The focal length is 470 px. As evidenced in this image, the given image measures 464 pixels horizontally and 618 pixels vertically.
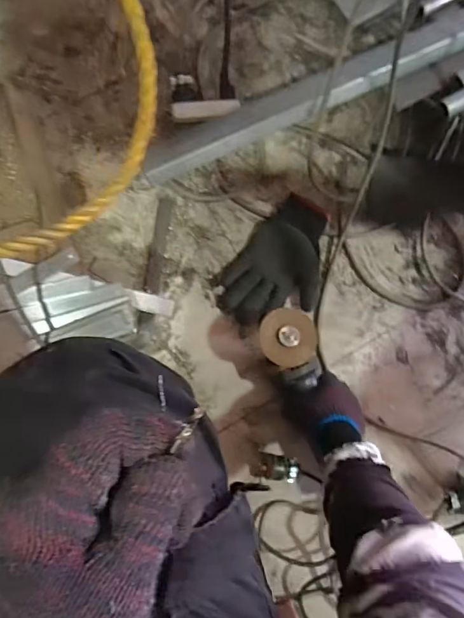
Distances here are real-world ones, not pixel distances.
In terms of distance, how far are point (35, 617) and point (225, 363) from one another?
0.569 metres

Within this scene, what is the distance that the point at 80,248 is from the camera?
0.750m

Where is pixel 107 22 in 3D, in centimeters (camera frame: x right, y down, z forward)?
(-21.6, -49.7, 81.1)

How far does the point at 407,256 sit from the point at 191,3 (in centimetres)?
58.1

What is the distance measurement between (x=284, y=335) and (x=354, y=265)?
206mm

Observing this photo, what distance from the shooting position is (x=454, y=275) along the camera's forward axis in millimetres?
777

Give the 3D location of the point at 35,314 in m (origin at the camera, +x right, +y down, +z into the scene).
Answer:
(-0.262, 0.007, 0.625)

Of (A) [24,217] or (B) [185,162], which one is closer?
(B) [185,162]

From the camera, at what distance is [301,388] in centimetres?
69.2

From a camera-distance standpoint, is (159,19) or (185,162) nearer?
(185,162)

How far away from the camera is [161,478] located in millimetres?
210

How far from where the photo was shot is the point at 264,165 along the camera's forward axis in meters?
0.795

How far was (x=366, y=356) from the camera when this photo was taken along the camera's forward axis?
0.753m

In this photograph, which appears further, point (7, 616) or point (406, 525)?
point (406, 525)

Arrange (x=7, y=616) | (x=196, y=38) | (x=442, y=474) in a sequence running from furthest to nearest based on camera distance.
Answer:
1. (x=196, y=38)
2. (x=442, y=474)
3. (x=7, y=616)

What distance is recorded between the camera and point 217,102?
0.750 metres

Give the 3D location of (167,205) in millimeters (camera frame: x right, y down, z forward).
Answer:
(-106, -172, 773)

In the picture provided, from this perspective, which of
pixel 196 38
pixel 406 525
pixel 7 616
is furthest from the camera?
pixel 196 38

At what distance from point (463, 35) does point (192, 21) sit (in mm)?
444

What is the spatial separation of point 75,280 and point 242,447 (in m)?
0.350

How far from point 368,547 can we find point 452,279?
0.516 meters

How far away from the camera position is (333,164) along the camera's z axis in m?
0.803

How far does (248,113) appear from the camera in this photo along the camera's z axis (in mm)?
613
